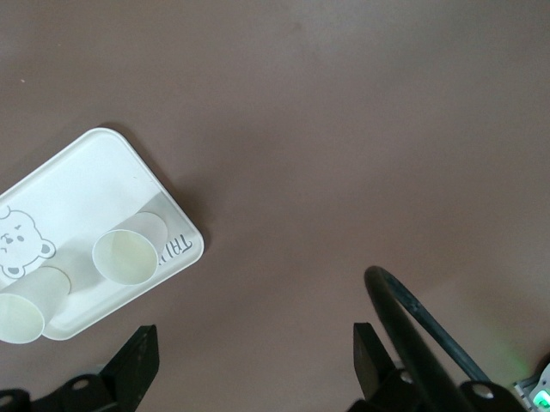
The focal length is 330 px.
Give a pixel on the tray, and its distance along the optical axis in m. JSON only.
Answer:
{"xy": [78, 188], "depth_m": 0.440}

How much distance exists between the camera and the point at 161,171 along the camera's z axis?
440mm

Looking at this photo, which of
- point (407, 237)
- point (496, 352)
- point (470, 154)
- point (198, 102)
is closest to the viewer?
point (198, 102)

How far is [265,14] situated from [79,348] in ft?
1.864

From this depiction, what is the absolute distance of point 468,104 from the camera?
0.423m

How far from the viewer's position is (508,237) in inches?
19.41

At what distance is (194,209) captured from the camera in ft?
1.511

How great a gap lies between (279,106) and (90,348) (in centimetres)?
48.5

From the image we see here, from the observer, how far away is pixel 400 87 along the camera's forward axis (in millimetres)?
414

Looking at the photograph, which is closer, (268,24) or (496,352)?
(268,24)

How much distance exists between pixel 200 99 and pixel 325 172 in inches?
7.31

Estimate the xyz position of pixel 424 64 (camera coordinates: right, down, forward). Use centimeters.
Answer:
(18.1, -17.5, 40.5)

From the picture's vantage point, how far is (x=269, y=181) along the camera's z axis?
0.450 meters

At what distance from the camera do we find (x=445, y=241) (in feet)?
1.612

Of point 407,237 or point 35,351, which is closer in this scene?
point 407,237

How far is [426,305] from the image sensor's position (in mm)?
529

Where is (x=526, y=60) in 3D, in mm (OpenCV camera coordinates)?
(309, -182, 408)

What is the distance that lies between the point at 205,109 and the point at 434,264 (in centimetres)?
40.0
